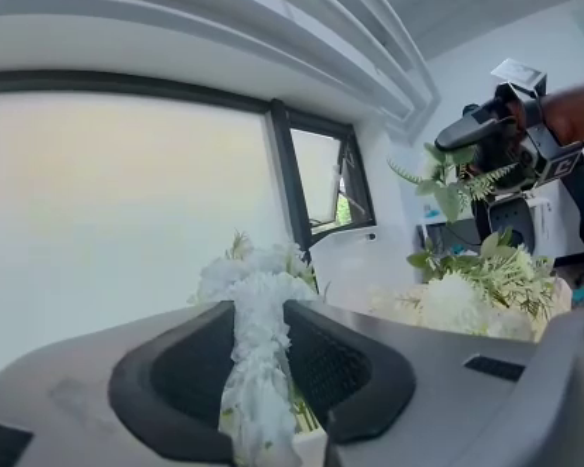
**Where along the depth axis is the point at (133, 44), counting from the camera in mm?**
Roughly 416mm from the viewpoint.

**How far apart, point to point, are the point at (250, 198) and the point at (224, 153) in mm?**
256mm

**Determine the distance from the point at (411, 153) to the point at (285, 44). In mm, please.**
Roughly 1742mm.

**What's the depth to the point at (224, 153) in mm?**
Around 934mm.

**Compute the depth of the point at (250, 198) in camera coordinates. In mm, please.**
I'd say 1025mm.

**Estimate the distance between the camera and the point at (182, 35). In mm, please.**
466mm from the camera.

**What's the distance between the point at (182, 35) and the point at (133, 44) in mm?**
Best guess: 180mm.

**Report the depth value at the point at (285, 44). In mm, please.**
811mm.

